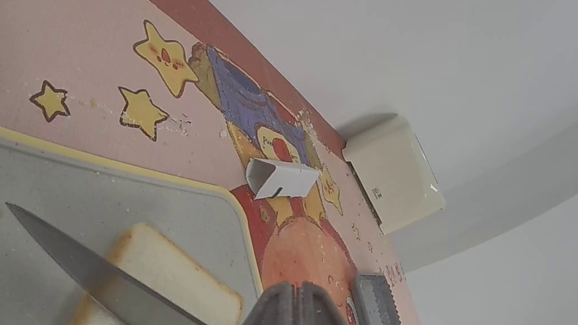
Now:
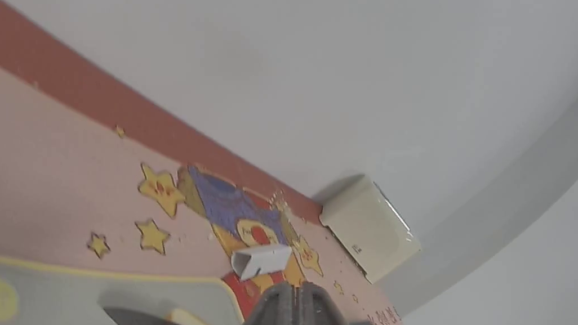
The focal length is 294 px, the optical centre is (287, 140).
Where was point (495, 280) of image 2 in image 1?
[495, 260]
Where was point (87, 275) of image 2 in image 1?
[14, 140]
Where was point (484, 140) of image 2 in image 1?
[523, 112]
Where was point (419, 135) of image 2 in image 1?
[467, 84]
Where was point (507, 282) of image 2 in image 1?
[506, 265]
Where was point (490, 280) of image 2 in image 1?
[490, 259]
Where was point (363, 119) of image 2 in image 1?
[418, 45]
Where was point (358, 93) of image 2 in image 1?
[421, 11]
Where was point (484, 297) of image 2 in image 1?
[479, 275]
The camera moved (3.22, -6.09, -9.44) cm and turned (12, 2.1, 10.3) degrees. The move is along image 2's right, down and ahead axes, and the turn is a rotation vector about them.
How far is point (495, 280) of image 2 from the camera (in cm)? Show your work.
Match in image 1: (495, 260)
Lens distortion: too large to triangulate
Depth by eye ≈ 110.8 cm
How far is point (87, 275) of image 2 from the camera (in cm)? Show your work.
Match in image 1: (14, 140)
Lens distortion: too large to triangulate
Depth by eye ≈ 18.7 cm
